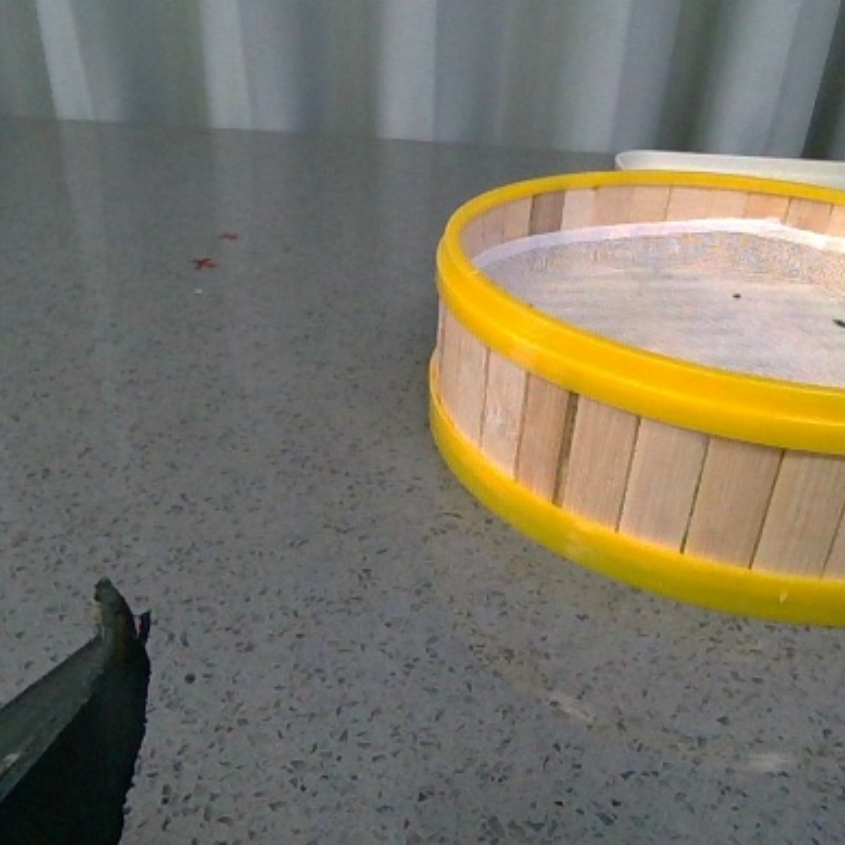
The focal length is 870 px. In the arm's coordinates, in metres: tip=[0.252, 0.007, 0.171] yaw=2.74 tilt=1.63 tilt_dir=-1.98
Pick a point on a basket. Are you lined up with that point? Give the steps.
Basket: at (743, 489)
Going straight down, the gripper lands: below the picture
Offset right in the picture ≈ 0.071 m
Offset up in the picture ≈ 0.105 m
Picture right, in the arm's axes = (cos(yaw), sin(yaw)) = (cos(2.74), sin(2.74)) = (-0.920, 0.391)
Picture up, in the arm's axes = (-sin(yaw), cos(yaw)) = (-0.391, -0.920)
Move = offset right × picture right + offset up × picture up = 0.071 × (-0.920, 0.391) + 0.105 × (-0.391, -0.920) = (-0.106, -0.069) m
New position = tip + move = (0.252, 0.007) + (-0.106, -0.069) = (0.146, -0.062) m
Distance to move = √((-0.106)² + (-0.069)²) = 0.126 m
Lined up (within 0.02 m)? 0.126 ≥ 0.02, so no
